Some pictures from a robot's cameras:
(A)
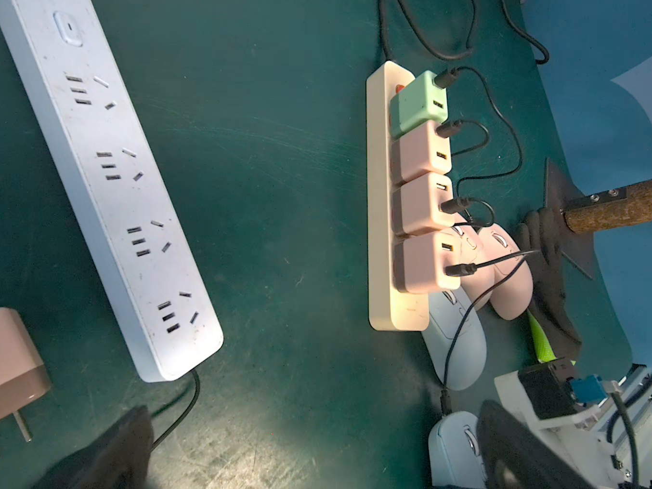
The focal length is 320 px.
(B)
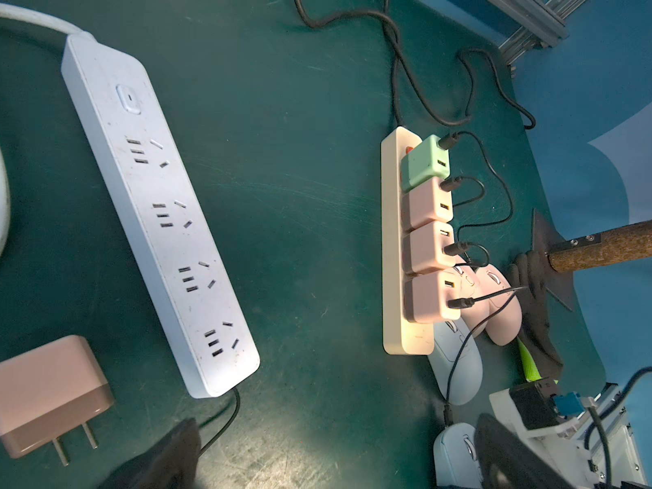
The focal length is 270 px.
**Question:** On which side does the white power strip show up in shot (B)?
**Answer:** Left

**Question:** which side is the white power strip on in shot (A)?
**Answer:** Left

